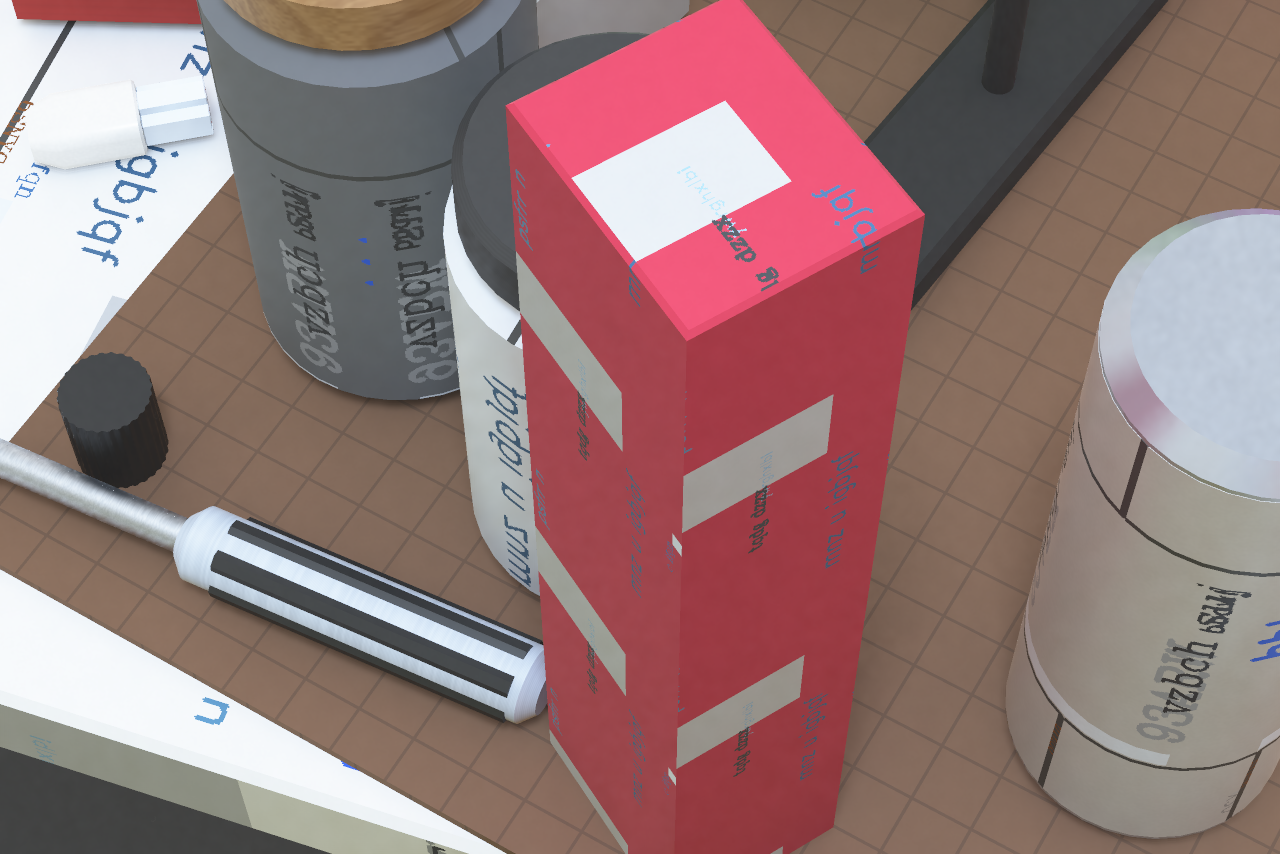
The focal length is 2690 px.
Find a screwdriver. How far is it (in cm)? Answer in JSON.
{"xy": [317, 593], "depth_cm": 51.6}
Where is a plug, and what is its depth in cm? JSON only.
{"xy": [115, 121], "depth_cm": 58.5}
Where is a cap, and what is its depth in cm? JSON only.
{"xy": [113, 419], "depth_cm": 52.9}
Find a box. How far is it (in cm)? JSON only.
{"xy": [705, 425], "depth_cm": 35.1}
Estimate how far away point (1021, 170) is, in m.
0.582
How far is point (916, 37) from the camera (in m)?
0.608
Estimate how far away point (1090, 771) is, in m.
0.487
